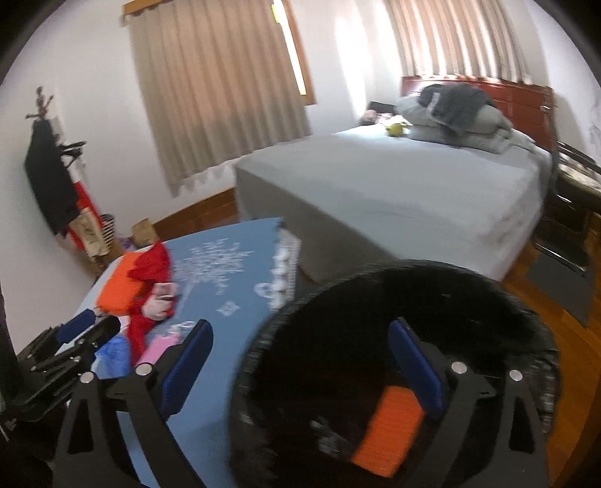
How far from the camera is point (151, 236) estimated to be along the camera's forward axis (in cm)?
191.8

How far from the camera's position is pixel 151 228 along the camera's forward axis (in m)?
1.933

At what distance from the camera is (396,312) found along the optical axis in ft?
0.954

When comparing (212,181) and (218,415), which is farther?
(212,181)

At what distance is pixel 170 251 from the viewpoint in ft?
1.708

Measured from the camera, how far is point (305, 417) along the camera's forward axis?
252mm

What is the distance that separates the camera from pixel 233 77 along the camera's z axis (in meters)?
1.635

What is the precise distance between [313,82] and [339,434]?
286.1cm

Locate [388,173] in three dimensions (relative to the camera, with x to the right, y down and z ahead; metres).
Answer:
(0.310, -0.296, 0.750)

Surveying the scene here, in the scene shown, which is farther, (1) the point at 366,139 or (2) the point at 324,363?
(1) the point at 366,139

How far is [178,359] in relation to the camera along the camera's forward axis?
0.255ft

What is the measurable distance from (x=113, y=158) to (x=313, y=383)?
2.400 m

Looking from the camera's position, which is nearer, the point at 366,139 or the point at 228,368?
the point at 228,368

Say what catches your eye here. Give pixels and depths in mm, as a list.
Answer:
- black bin (338, 300): 287 mm

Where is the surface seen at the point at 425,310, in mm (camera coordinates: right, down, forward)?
(169, 74, 277)

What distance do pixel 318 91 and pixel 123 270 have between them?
2672mm

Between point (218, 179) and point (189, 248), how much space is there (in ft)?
6.211

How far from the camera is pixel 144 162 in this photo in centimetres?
167.7
